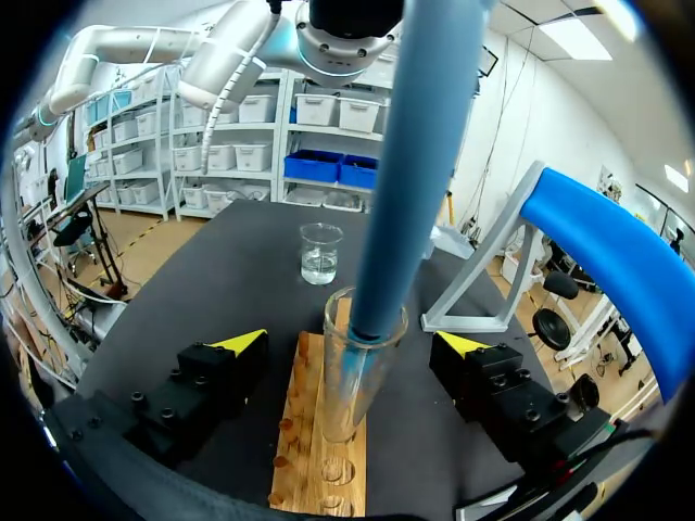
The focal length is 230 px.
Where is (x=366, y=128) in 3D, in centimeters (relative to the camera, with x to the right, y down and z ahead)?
(9.9, -87.8, 143.8)

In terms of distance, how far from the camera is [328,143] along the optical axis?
6.677ft

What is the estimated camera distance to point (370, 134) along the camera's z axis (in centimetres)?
147.3

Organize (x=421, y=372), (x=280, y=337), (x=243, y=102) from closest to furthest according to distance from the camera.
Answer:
1. (x=421, y=372)
2. (x=280, y=337)
3. (x=243, y=102)

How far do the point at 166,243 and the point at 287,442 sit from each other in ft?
7.047

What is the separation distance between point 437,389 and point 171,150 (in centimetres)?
247.8

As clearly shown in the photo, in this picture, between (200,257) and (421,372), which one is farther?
(200,257)

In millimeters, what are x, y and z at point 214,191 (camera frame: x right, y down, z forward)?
(-1283, -579, 1802)

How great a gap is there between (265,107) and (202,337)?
5.811ft

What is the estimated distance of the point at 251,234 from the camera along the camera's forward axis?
18.36 inches

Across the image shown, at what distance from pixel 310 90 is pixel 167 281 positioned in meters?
2.023

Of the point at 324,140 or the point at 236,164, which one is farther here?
the point at 324,140

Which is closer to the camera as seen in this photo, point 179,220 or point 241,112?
point 241,112

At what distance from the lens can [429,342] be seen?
295 mm

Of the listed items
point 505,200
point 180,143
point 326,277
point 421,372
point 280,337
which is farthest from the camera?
point 505,200

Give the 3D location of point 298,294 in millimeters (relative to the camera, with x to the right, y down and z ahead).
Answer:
(-84, 63, 343)

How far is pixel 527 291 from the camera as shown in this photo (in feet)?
5.859

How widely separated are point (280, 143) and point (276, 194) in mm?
426

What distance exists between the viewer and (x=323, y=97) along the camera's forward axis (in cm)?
129.2

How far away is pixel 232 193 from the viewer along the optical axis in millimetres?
1760

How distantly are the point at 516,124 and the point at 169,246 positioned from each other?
3680 mm

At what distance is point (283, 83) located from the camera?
1.280m

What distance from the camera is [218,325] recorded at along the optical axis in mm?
263
